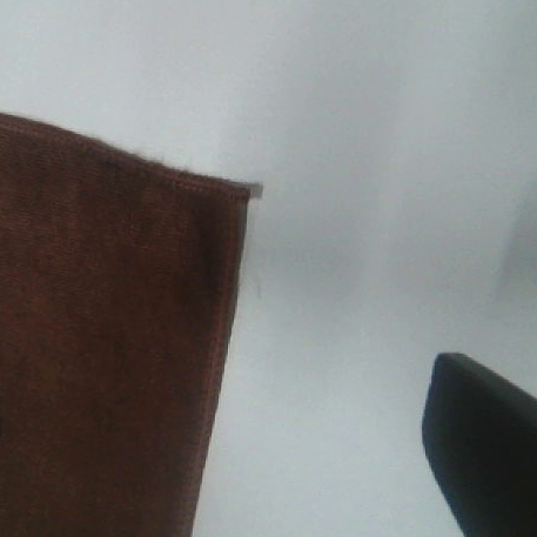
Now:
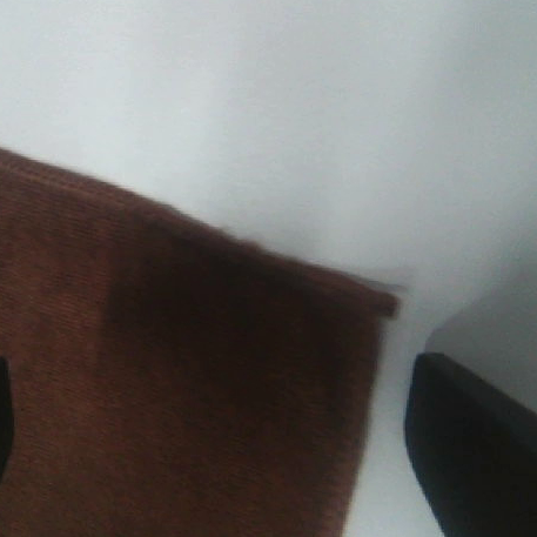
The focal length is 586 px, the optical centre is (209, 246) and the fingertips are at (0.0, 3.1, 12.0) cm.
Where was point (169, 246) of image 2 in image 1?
[98, 168]
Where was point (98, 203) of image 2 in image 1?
[45, 141]
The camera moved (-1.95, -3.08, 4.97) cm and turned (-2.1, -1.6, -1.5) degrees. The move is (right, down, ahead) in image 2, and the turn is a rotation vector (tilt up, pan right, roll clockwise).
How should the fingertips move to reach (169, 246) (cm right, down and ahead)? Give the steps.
In image 1: (98, 168)
Lens distortion: small
Without the rotation = (98, 168) rotated by (2.1, 1.6, 1.5) degrees = (117, 144)
Parallax in y = 144 − 246 = -102 px
Pixels from centre = 144 − 246 = -102 px
Depth = (focal length × move down − pixels from centre × move ahead) ÷ parallax = (586 × (-3.08) − (-102) × 4.97) ÷ (-102) = (-1804.88 − (-506.94)) ÷ (-102) = -1297.94 ÷ (-102) = 12.7 cm
Right of the camera = (x − centre x) × depth ÷ focal length = (169 − 209) × 12.7 ÷ 586 = -0.9 cm
Down from the camera = (y − centre y) × depth ÷ focal length = (246 − 246) × 12.7 ÷ 586 = 0.0 cm
From the fingertips = (right, down, depth) − fingertips = (-0.9, 0.0, 12.7) − (0.0, 3.1, 12.0) = (-0.9, -3.1, 0.7) cm
Between the fingers? no
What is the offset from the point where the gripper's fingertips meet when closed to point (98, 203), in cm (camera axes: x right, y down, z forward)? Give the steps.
In image 1: (45, 141)
Lens distortion: small
Without the rotation = (45, 141) rotated by (2.1, 1.6, 1.5) degrees = (64, 115)
Parallax in y = 115 − 203 = -88 px
Pixels from centre = 115 − 246 = -131 px
Depth = (focal length × move down − pixels from centre × move ahead) ÷ parallax = (586 × (-3.08) − (-131) × 4.97) ÷ (-88) = (-1804.88 − (-651.07)) ÷ (-88) = -1153.81 ÷ (-88) = 13.1 cm
Right of the camera = (x − centre x) × depth ÷ focal length = (98 − 209) × 13.1 ÷ 586 = -2.5 cm
Down from the camera = (y − centre y) × depth ÷ focal length = (203 − 246) × 13.1 ÷ 586 = -1.0 cm
From the fingertips = (right, down, depth) − fingertips = (-2.5, -1.0, 13.1) − (0.0, 3.1, 12.0) = (-2.5, -4.1, 1.1) cm
Between the fingers? no
